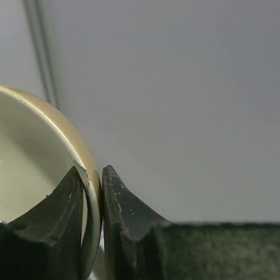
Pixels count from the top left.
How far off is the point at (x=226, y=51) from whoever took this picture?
~365 mm.
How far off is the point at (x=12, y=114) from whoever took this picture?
~143 mm.
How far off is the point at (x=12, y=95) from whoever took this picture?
~111 mm.
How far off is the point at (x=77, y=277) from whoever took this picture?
~108 mm.
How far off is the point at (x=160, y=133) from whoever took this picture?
~529 mm.
